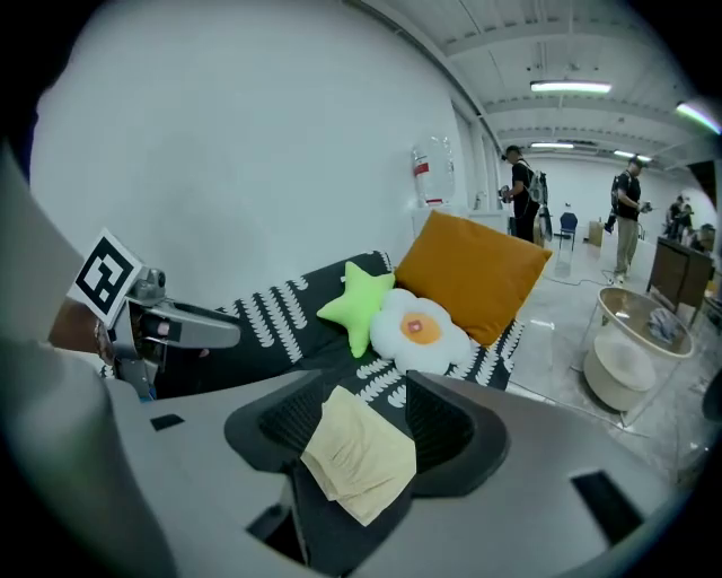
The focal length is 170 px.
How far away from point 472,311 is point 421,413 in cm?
53.0

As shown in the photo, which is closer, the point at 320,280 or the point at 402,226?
the point at 320,280

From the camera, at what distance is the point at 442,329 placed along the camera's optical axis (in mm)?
508

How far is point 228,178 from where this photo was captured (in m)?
0.422

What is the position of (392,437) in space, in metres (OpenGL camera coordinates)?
(0.066, -0.320, -0.294)

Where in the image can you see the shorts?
(359, 452)

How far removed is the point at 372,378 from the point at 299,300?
0.370 m

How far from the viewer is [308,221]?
0.650m

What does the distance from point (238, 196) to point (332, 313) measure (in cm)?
52.9

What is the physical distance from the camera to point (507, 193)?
1753 mm

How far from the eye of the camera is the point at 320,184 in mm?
647

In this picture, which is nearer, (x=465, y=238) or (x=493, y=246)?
(x=493, y=246)

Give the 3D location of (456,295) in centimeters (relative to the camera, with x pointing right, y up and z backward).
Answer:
(32.9, -2.1, -54.3)

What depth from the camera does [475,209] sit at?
80.78 inches

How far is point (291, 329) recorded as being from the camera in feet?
1.884

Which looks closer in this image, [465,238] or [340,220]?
[465,238]

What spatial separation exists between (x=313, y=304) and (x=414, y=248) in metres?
0.504

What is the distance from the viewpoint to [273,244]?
0.580 m
